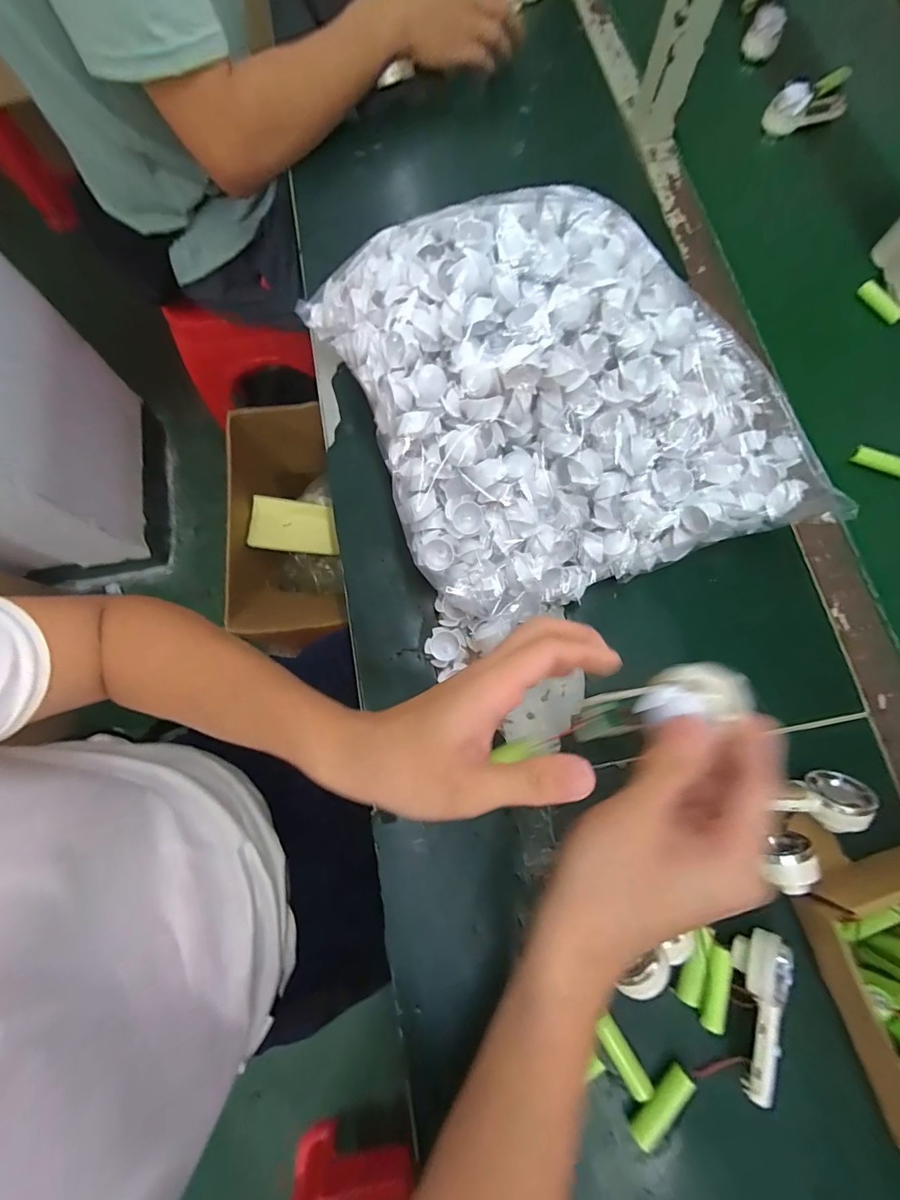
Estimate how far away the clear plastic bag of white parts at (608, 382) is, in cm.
35.3
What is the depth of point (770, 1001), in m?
0.28
